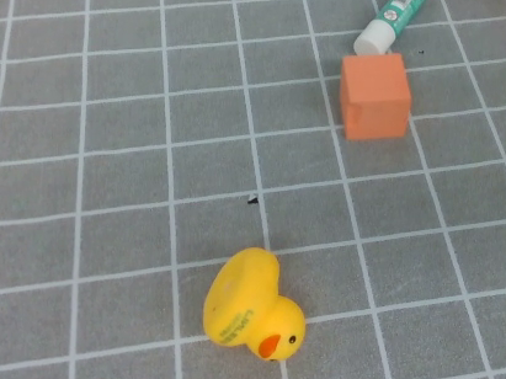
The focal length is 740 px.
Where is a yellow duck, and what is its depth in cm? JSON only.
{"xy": [244, 311], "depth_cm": 33.9}
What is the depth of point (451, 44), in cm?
51.2
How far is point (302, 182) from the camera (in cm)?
43.2
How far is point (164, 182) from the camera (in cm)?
42.8
